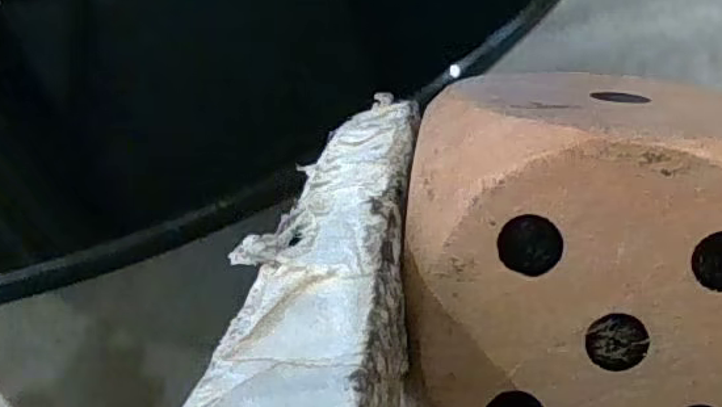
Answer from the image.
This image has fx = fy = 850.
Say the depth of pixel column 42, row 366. 90.6cm.
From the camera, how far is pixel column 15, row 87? 51.6cm.
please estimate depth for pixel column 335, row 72 47.5cm.
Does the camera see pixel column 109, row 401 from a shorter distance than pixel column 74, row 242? No.
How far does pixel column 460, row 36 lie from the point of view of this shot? 47.4cm.
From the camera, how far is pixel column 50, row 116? 49.6cm.
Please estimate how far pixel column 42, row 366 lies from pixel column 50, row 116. 48.0cm.
